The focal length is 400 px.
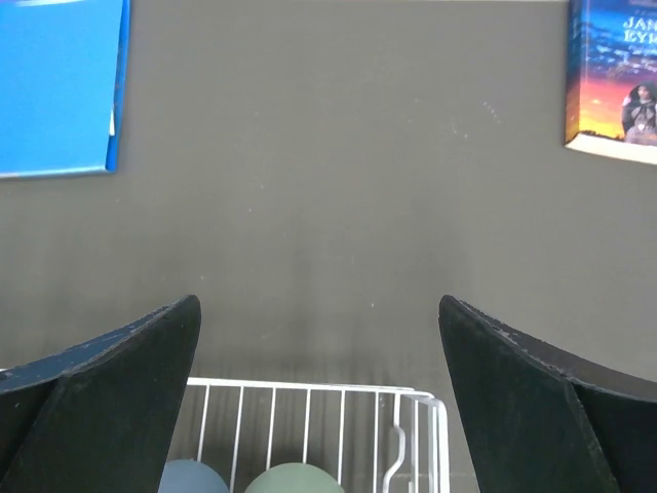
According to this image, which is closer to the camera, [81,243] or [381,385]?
[381,385]

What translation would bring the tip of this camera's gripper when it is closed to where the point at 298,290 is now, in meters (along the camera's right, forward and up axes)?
(-0.025, 0.232, -0.018)

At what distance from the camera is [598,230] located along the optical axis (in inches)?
15.88

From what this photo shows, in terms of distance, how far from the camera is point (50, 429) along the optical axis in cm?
6.8

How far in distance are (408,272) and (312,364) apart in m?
0.124

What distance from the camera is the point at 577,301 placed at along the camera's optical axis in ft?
1.254

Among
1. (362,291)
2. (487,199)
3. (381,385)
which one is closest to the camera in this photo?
(381,385)

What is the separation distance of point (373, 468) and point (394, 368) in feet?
0.278

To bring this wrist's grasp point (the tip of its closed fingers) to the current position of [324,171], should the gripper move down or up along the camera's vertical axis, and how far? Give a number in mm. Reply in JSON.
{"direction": "up", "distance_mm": 102}

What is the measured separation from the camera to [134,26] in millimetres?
468

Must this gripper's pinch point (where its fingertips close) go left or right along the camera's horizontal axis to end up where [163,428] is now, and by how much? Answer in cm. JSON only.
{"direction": "left", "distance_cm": 4.4}

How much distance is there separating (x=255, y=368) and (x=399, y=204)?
210 mm

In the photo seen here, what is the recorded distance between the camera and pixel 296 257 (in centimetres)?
39.0

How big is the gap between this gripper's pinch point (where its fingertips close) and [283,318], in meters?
0.231

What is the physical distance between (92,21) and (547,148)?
0.531 meters

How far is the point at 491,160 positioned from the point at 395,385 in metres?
0.252

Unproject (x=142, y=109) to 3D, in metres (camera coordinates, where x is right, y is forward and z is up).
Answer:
(-0.203, 0.435, 0.153)

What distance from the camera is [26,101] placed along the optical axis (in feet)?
1.384

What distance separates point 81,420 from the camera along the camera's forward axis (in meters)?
0.077

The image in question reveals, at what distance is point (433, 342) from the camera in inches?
14.51

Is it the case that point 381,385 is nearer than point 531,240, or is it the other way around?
point 381,385

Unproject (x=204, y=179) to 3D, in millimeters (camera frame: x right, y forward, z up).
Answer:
(-127, 412, 72)

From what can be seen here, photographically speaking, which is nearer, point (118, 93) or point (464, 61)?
point (118, 93)

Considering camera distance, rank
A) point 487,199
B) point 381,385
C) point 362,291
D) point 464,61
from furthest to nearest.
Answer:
point 464,61, point 487,199, point 362,291, point 381,385

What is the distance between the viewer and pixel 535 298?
0.382 meters

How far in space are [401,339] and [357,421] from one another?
3.22 inches

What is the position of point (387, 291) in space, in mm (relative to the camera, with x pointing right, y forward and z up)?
(56, 382, -39)
